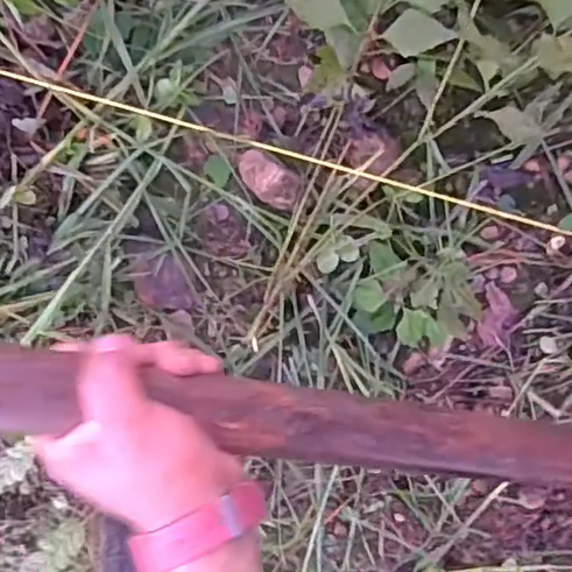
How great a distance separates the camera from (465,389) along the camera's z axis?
891 mm

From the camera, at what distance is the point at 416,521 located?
0.96 m

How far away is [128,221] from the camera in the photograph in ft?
2.59

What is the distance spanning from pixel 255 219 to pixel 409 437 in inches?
17.32

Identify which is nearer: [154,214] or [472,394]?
[154,214]

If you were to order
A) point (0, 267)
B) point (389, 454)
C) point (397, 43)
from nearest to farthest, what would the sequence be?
point (389, 454)
point (397, 43)
point (0, 267)

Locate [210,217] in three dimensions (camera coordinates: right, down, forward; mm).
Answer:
(-94, -85, 834)

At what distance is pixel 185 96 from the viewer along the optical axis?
29.12 inches

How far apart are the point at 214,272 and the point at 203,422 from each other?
0.50m

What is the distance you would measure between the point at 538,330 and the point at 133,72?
579mm

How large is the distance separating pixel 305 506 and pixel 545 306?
0.42m

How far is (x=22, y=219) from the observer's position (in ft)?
2.54

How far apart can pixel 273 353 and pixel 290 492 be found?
205 millimetres

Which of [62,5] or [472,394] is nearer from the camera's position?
[62,5]

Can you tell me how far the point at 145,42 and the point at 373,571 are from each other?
2.561 feet

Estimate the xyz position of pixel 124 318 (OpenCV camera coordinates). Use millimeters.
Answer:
(-205, 41, 851)

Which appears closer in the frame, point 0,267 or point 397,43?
point 397,43

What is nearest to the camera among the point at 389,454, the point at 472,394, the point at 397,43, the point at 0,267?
the point at 389,454

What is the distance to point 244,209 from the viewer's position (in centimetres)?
80.2

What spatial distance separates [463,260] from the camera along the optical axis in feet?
2.75

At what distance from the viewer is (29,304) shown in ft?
2.65

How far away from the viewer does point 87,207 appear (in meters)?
0.78

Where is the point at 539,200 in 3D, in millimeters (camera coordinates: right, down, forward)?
(300, -101, 808)
